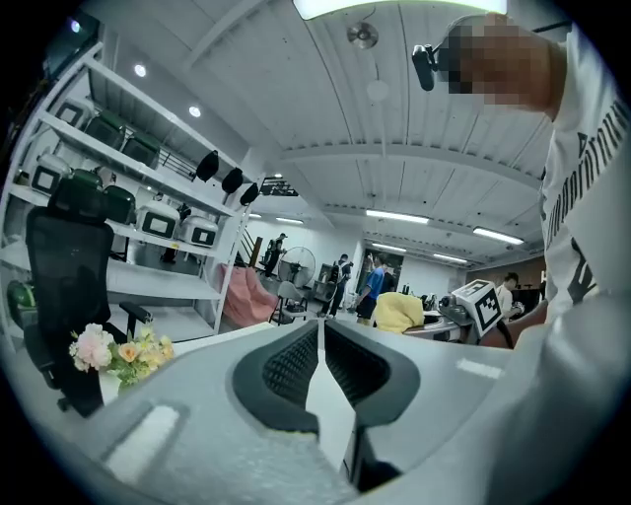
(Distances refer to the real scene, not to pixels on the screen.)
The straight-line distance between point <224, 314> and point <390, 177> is 10.7 ft.
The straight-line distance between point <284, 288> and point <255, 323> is 2.6 ft.
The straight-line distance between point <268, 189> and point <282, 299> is 15.4 ft.
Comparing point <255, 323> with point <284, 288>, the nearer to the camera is point <255, 323>.
